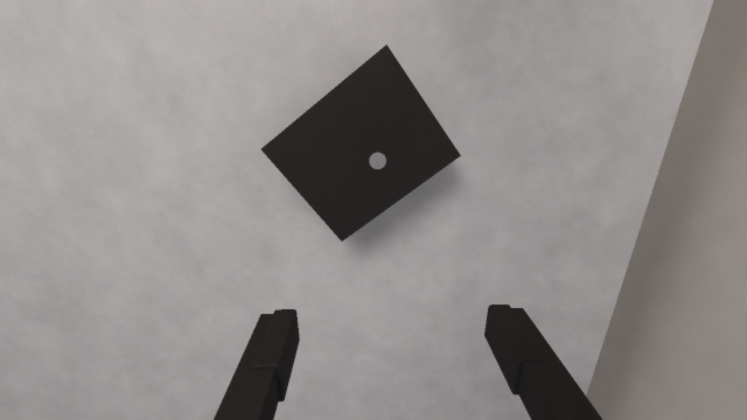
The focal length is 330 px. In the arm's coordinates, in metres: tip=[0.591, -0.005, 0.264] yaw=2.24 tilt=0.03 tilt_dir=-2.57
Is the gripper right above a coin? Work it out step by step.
Coin: at (377, 160)
Going straight down, the gripper lands at: (372, 172)
Gap right in the image: about 0.006 m
Gap up in the image: about 0.014 m
Image right, in the arm's axes = (cos(yaw), sin(yaw)) = (cos(2.24), sin(2.24)) = (-0.620, 0.784)
Image up, in the arm's axes = (-sin(yaw), cos(yaw)) = (-0.784, -0.620)
Move = gap right * image right + gap up * image up = 0.006 * (-0.620, 0.784) + 0.014 * (-0.784, -0.620) = (-0.015, -0.004) m
Goal = tip + move = (0.591, -0.005) + (-0.015, -0.004) = (0.576, -0.009) m
Distance to move = sqrt((-0.015)^2 + (-0.004)^2) = 0.016 m
Lined up (within 0.02 m)? 0.016 < 0.02, so yes
